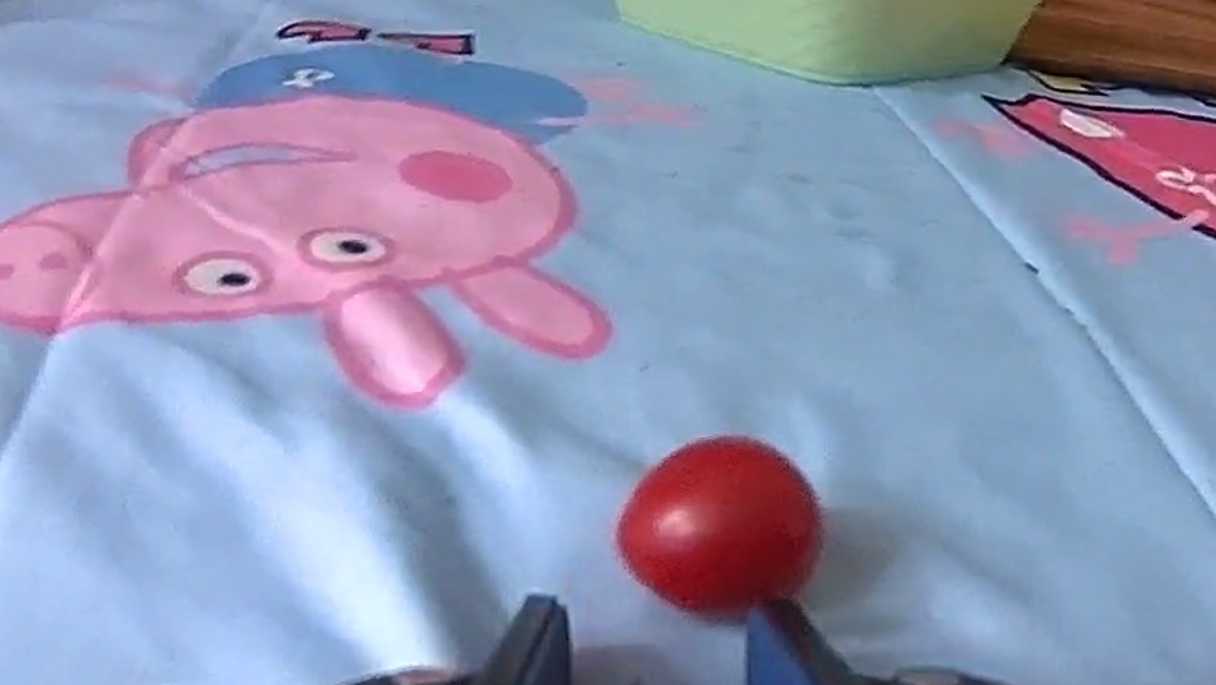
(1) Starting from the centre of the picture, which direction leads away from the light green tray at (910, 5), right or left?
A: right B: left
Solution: B
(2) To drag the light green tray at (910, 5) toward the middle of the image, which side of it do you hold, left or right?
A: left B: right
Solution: A
